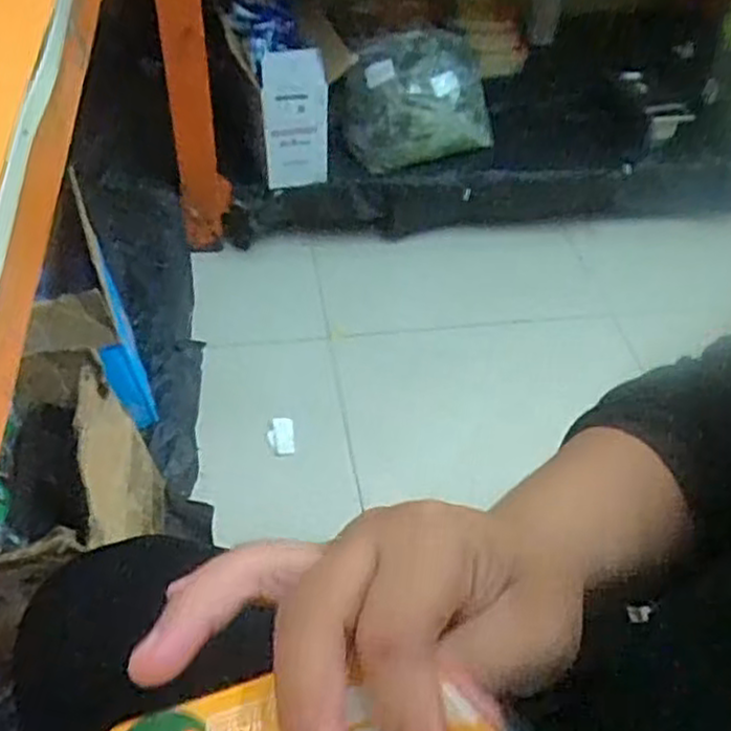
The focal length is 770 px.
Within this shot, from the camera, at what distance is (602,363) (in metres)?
1.71

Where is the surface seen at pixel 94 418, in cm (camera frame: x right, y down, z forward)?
(-31.7, 6.2, 90.3)

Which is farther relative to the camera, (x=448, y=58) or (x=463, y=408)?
(x=463, y=408)

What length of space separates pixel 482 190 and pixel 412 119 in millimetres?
220

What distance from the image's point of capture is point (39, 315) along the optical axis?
0.93 meters

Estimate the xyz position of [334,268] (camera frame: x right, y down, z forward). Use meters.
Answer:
(-0.063, -0.198, 1.574)

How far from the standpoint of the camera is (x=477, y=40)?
62.77 inches

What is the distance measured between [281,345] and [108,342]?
0.48 metres

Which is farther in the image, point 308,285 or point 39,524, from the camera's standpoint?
point 308,285

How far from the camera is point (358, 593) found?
208 millimetres

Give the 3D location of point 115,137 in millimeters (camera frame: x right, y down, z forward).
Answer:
(-475, -433, 1467)

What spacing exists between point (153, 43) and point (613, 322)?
1045 millimetres

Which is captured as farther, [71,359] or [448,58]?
[448,58]

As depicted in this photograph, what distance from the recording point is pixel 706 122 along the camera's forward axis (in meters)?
1.50

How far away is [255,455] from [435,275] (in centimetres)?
52.0

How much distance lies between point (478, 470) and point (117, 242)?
919 millimetres

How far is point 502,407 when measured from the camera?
5.590 feet

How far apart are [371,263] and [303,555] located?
139.8cm

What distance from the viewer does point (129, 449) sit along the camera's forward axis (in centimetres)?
97.2

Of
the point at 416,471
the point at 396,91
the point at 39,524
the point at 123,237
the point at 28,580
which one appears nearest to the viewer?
the point at 28,580

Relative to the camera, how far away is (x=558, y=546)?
0.859 feet

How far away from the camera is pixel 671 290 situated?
1.69 metres

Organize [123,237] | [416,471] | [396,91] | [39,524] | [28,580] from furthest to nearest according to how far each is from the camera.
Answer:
[416,471] → [396,91] → [123,237] → [39,524] → [28,580]
